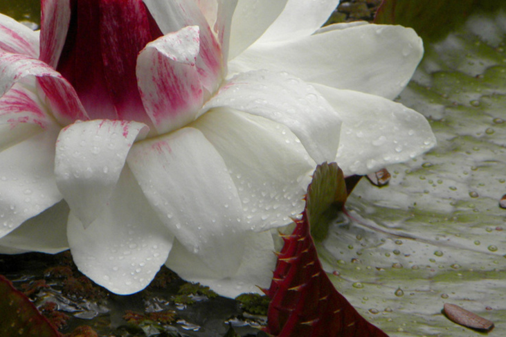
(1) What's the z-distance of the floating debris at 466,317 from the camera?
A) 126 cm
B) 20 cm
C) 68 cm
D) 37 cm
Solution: D) 37 cm
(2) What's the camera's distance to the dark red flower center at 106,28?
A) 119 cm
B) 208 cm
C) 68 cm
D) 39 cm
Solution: D) 39 cm
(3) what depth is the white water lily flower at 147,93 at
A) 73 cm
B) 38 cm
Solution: B) 38 cm
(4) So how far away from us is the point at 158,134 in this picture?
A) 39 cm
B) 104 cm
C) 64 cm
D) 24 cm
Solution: A) 39 cm
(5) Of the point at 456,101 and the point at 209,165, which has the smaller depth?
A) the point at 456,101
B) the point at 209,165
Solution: B) the point at 209,165
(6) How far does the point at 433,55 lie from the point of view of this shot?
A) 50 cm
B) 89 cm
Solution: A) 50 cm
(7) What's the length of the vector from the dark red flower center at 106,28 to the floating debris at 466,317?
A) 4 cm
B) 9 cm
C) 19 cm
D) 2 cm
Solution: C) 19 cm
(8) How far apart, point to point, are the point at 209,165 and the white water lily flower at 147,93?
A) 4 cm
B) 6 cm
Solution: A) 4 cm
